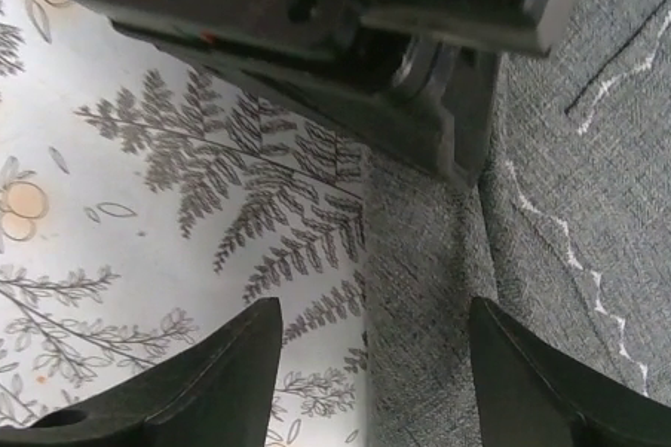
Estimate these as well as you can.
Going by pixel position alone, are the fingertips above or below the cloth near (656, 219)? Below
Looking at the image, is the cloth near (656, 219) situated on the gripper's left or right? Right
